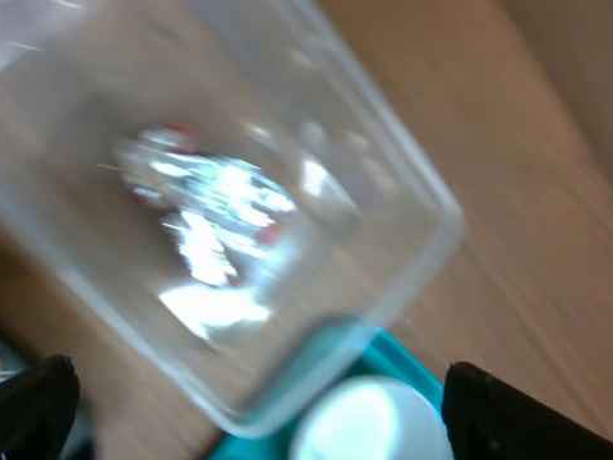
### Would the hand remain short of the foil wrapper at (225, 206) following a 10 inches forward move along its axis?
Nope

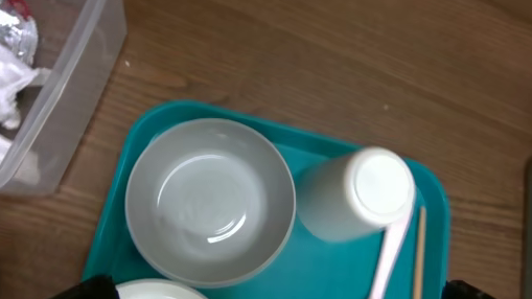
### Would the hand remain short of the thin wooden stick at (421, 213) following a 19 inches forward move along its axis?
Nope

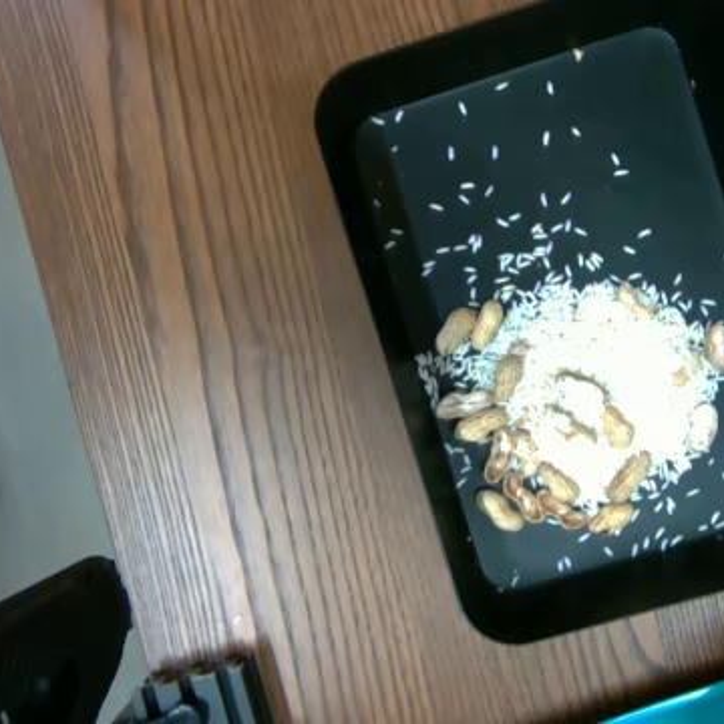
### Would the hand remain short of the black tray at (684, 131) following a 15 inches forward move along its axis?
Nope

